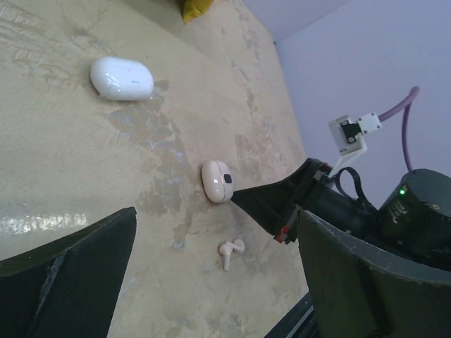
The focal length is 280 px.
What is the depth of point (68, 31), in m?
0.242
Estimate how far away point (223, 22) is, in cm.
55.0
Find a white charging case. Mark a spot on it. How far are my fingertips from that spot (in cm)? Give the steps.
Where the fingertips would meet: pixel (214, 216), depth ≈ 14.8 cm
White charging case: pixel (216, 179), depth ≈ 33.1 cm
Forward = object depth - fingertip depth = 33.1 - 14.8 = 18.3 cm
Right of the fingertips ≈ -0.8 cm
Down from the fingertips ≈ -1.5 cm
Straight-line distance = sqrt(forward^2 + right^2 + down^2) = sqrt(18.3^2 + (-0.8)^2 + (-1.5)^2) = 18.4 cm
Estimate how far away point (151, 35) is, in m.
0.340
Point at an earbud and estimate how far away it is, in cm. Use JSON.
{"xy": [226, 248], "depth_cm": 32.5}
